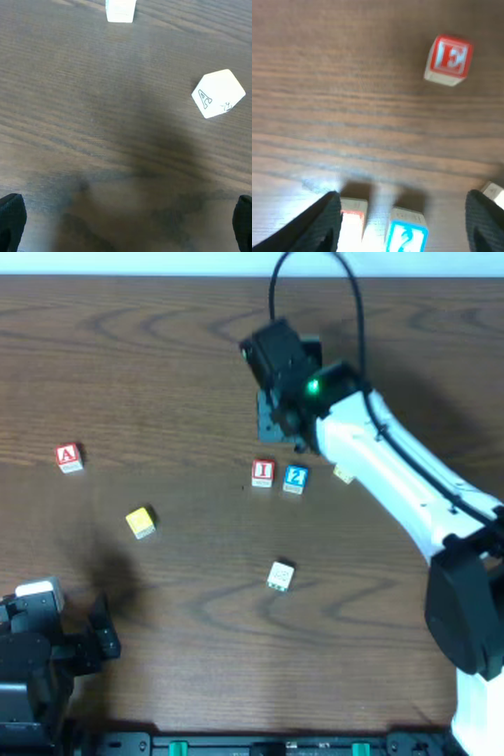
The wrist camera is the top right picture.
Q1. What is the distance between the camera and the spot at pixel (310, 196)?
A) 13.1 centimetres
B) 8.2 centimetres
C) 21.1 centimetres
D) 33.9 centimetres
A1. C

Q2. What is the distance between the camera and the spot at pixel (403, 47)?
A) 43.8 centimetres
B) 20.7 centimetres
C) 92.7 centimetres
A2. B

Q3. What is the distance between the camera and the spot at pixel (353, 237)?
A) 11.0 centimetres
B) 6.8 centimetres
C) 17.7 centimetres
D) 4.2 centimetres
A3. C

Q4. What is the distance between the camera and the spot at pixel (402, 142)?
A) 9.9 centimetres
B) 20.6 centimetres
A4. B

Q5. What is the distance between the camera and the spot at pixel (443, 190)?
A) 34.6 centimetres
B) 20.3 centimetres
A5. B

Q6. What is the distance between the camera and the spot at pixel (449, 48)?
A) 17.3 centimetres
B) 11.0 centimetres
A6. A

